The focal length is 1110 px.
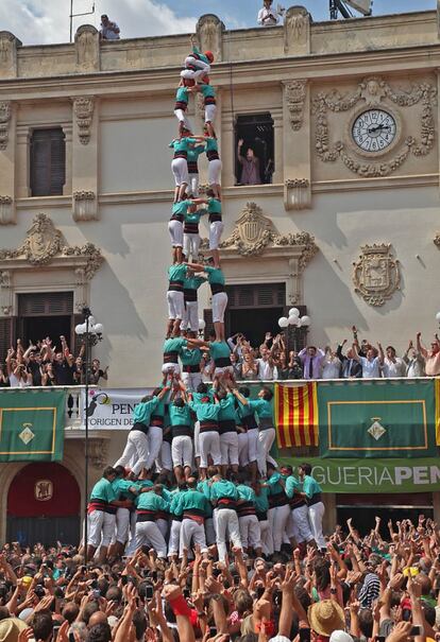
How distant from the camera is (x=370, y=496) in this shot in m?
26.2

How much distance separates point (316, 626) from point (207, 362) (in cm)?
1551

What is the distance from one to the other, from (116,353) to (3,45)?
9.06m

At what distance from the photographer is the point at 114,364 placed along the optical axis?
1117 inches

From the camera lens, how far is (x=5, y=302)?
29.2m

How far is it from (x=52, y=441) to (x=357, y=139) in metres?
10.7

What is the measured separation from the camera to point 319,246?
91.0 feet

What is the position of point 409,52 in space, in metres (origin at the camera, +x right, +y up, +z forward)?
(4.70, 6.67, 27.42)

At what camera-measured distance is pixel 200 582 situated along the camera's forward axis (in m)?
10.2

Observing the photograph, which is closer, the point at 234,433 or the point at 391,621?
the point at 391,621

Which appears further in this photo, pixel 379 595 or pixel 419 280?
pixel 419 280

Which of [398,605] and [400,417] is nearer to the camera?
[398,605]

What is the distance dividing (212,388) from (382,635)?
1167 centimetres

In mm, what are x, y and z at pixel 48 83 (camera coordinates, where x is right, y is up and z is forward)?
(-4561, 6326, 29391)

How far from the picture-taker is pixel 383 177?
90.7 feet

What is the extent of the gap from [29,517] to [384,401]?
9.57m

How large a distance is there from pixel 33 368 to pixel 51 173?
18.8 feet

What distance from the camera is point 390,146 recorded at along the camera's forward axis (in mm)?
27703

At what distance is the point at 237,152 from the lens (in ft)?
94.9

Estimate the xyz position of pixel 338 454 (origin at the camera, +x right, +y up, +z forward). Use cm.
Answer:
(270, -305, 2520)

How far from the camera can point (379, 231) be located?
2745cm

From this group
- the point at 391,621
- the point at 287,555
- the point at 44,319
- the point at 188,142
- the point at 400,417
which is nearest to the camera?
the point at 391,621

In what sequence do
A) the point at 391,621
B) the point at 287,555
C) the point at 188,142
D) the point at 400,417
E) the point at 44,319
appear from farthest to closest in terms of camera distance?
the point at 44,319, the point at 400,417, the point at 188,142, the point at 287,555, the point at 391,621
